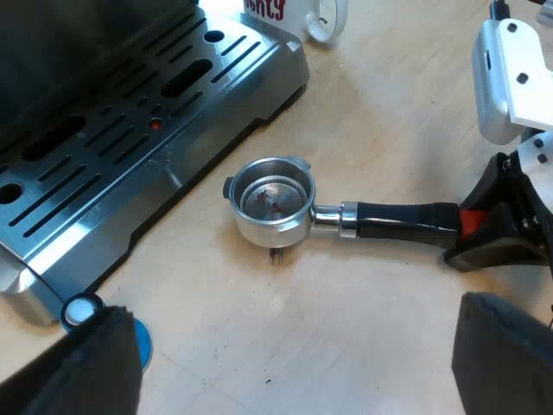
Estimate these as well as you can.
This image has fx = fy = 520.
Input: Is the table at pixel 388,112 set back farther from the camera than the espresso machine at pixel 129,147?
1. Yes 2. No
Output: 1. Yes
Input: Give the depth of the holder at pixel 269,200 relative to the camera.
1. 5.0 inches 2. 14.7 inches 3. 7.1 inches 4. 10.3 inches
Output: 2. 14.7 inches
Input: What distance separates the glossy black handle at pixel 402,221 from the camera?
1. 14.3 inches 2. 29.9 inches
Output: 1. 14.3 inches
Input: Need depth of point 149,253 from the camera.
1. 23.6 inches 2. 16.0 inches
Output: 2. 16.0 inches
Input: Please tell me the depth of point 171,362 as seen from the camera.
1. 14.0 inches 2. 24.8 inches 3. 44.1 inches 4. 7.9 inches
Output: 1. 14.0 inches
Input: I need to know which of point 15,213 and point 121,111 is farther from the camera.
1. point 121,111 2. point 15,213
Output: 1. point 121,111
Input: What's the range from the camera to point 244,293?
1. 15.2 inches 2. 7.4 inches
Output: 1. 15.2 inches
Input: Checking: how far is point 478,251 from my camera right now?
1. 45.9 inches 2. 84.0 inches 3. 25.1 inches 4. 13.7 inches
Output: 4. 13.7 inches
